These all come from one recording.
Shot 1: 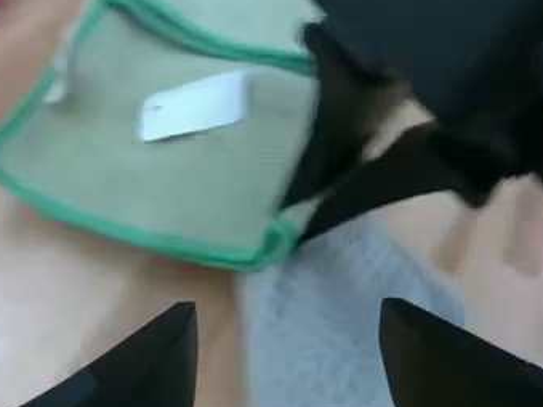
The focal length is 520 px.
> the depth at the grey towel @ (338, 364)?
19.6 centimeters
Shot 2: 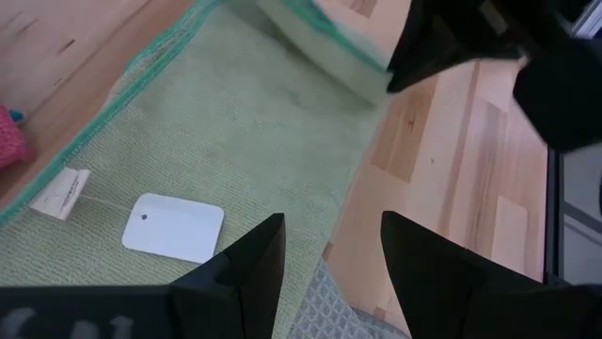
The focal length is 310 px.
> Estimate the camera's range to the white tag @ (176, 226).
18.5 centimeters
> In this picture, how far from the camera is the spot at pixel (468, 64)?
33.1 centimeters
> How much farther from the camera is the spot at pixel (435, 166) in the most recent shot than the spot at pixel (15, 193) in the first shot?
4.8 centimeters
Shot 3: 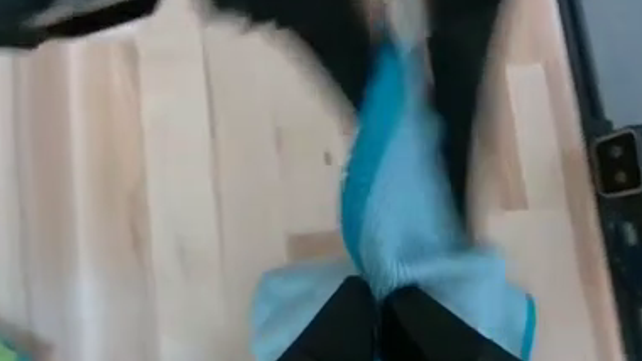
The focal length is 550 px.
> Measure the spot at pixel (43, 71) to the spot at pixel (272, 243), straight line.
19.0 centimeters
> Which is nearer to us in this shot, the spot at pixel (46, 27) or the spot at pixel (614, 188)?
the spot at pixel (46, 27)
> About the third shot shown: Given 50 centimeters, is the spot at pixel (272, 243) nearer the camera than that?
yes
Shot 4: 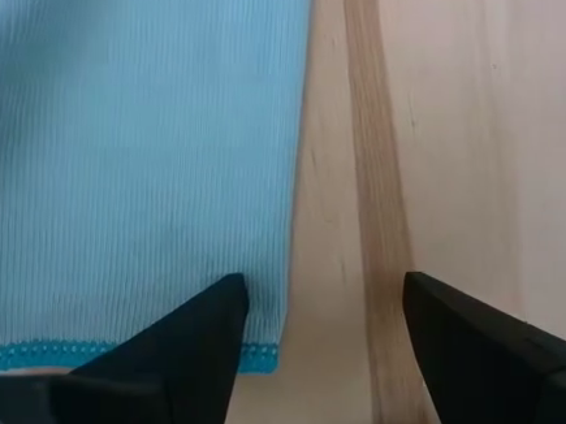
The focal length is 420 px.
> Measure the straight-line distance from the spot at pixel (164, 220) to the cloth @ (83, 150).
2.5 centimeters
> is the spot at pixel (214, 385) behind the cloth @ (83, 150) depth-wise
no
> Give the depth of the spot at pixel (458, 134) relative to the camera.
10.7 centimeters
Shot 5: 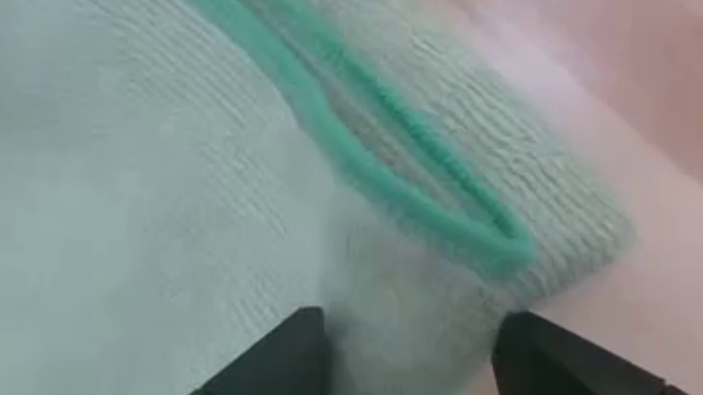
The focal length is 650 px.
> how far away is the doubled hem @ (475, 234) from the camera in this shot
12.4 centimeters
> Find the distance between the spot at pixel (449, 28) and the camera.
14.7 centimeters
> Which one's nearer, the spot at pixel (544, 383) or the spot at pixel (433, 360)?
the spot at pixel (544, 383)
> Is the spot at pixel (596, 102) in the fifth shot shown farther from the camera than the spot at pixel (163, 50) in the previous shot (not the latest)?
yes
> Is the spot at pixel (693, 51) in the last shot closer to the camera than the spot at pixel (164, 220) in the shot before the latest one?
no
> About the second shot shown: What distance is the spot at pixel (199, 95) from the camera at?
22.5 centimeters
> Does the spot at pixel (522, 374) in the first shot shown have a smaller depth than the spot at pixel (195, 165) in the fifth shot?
yes
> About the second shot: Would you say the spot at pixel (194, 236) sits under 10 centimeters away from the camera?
no
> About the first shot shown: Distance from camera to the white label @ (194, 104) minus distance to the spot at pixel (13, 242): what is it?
3.6 centimeters
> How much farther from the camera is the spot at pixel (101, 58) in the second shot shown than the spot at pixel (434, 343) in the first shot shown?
13.0 centimeters
